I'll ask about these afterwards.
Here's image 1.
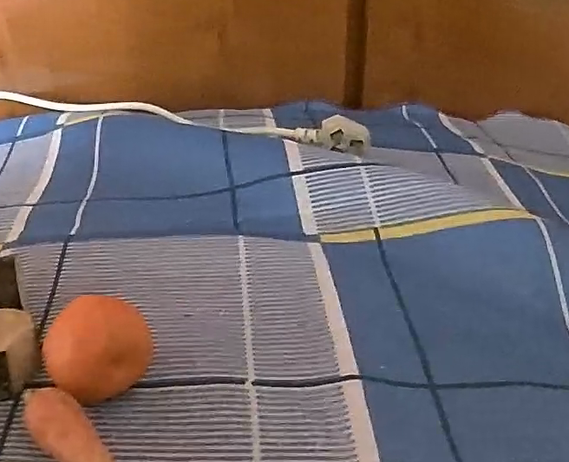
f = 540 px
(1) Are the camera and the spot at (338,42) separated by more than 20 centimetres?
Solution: yes
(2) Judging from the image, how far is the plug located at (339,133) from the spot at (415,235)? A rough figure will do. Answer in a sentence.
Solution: The vector from the plug located at (339,133) to the spot at (415,235) has a length of 12 centimetres.
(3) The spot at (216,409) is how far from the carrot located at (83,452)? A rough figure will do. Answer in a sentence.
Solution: A string stretched from the carrot located at (83,452) to the spot at (216,409) would measure 5 centimetres.
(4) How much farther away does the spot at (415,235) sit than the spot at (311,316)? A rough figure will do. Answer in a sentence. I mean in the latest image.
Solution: Along the optical axis, the spot at (415,235) is offset behind the spot at (311,316) by 5 centimetres.
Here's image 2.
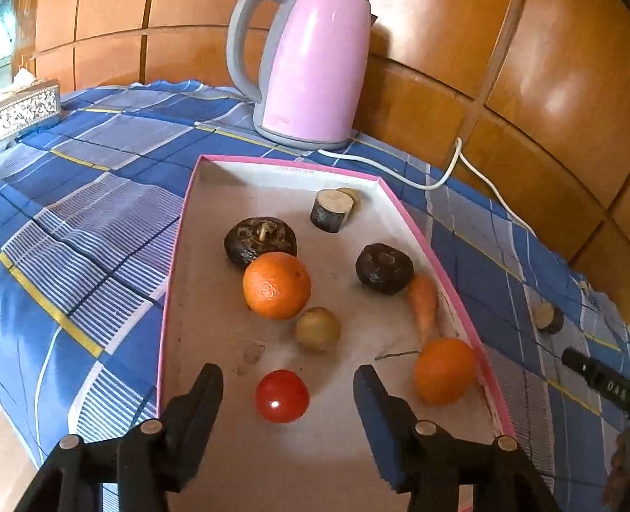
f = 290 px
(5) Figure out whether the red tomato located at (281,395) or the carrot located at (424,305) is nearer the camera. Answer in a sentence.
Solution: Measured from the camera, the closer of the carrot located at (424,305) and the red tomato located at (281,395) is the red tomato.
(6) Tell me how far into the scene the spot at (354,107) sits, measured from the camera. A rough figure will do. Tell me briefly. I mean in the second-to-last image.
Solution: The depth of the spot at (354,107) is 51 centimetres.
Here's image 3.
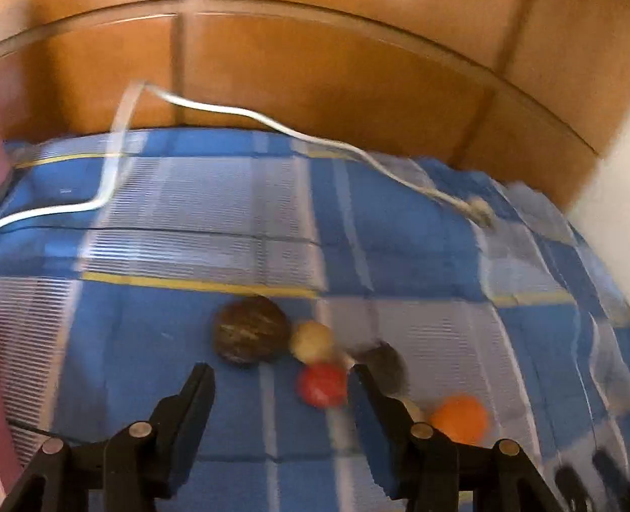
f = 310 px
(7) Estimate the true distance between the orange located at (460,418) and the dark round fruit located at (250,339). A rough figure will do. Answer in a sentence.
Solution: The orange located at (460,418) and the dark round fruit located at (250,339) are 13 centimetres apart.
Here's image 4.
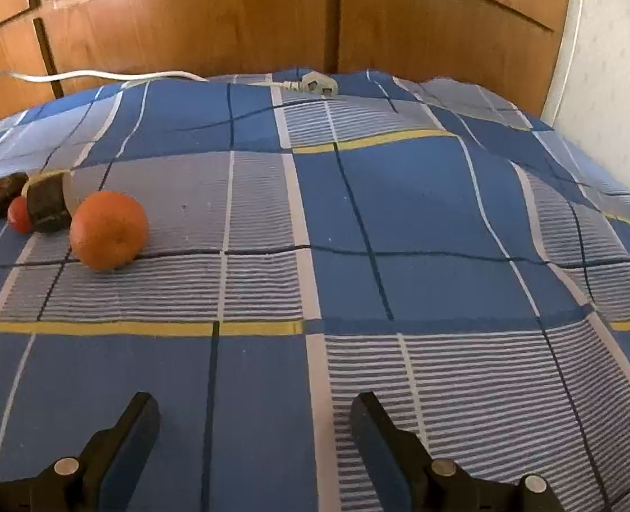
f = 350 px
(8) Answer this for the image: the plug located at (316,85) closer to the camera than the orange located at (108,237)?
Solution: no
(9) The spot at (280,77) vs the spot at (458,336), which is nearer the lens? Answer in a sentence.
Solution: Measured from the camera, the closer of the spot at (280,77) and the spot at (458,336) is the spot at (458,336).
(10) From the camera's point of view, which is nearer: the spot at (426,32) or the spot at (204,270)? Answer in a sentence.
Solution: Of the spot at (426,32) and the spot at (204,270), the shallower in depth is the spot at (204,270).
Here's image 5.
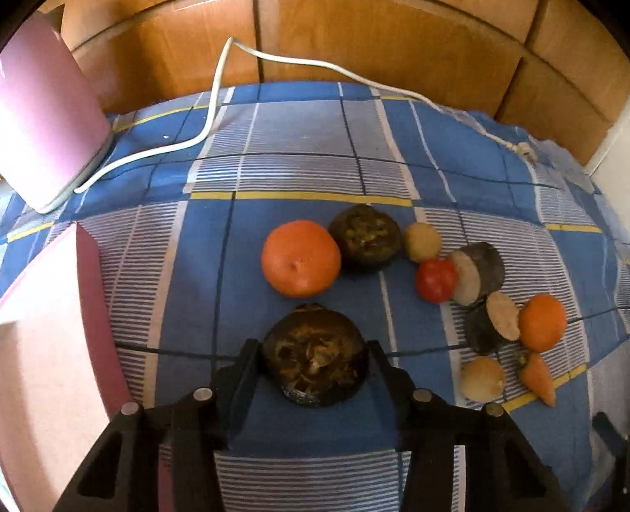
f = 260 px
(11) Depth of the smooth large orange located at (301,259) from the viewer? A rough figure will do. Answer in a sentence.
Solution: The z-distance from the camera to the smooth large orange located at (301,259) is 11 centimetres.
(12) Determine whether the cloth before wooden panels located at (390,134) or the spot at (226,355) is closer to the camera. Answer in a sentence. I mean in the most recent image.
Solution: Of the two, the cloth before wooden panels located at (390,134) and the spot at (226,355), the one nearest the camera is the spot at (226,355).
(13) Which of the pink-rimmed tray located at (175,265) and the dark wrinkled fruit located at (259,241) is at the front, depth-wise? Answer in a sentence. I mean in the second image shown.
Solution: Between the pink-rimmed tray located at (175,265) and the dark wrinkled fruit located at (259,241), the one more in the foreground is the pink-rimmed tray.
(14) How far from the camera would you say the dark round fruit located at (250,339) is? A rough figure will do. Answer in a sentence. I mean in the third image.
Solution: Along the camera's viewing axis, the dark round fruit located at (250,339) is 16 centimetres out.
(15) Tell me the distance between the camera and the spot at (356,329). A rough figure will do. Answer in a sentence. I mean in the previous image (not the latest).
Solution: The distance from the camera to the spot at (356,329) comes out to 14 centimetres.
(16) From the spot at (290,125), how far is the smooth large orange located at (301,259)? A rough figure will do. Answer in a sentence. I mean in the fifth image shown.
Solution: Going straight from the spot at (290,125) to the smooth large orange located at (301,259) covers 17 centimetres.
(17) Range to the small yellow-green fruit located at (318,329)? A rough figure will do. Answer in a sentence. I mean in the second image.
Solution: The small yellow-green fruit located at (318,329) has a depth from the camera of 15 centimetres.
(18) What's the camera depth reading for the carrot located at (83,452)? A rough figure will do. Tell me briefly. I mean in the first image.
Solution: The depth of the carrot located at (83,452) is 15 centimetres.
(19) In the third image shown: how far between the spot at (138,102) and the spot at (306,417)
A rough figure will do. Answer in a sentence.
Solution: A string stretched from the spot at (138,102) to the spot at (306,417) would measure 36 centimetres.
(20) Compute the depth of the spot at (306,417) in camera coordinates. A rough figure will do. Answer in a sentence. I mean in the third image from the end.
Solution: The camera is separated from the spot at (306,417) by 16 centimetres.
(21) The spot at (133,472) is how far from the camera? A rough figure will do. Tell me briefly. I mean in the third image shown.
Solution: The spot at (133,472) is at a depth of 4 centimetres.
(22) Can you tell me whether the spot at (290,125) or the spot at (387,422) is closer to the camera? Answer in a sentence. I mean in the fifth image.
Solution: Looking at the spot at (290,125) and the spot at (387,422), the camera sits closer to the spot at (387,422).
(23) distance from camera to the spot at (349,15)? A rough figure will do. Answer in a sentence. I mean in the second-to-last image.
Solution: The z-distance from the camera to the spot at (349,15) is 37 centimetres.
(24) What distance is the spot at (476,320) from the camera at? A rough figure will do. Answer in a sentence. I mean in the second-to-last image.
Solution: Looking through the camera, the spot at (476,320) is about 16 centimetres away.
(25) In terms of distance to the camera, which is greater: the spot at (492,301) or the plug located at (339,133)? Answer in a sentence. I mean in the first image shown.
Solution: Depth comparison of the spot at (492,301) and the plug located at (339,133): the farther is the plug located at (339,133).
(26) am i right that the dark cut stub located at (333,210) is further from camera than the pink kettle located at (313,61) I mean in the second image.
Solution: no
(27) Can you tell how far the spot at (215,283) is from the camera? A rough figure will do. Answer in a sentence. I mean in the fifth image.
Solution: The z-distance from the camera to the spot at (215,283) is 13 centimetres.
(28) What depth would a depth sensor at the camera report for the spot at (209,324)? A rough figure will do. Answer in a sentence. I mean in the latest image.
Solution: The spot at (209,324) has a depth from the camera of 12 centimetres.
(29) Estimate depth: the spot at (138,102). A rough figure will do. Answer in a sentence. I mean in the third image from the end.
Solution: The spot at (138,102) has a depth from the camera of 29 centimetres.
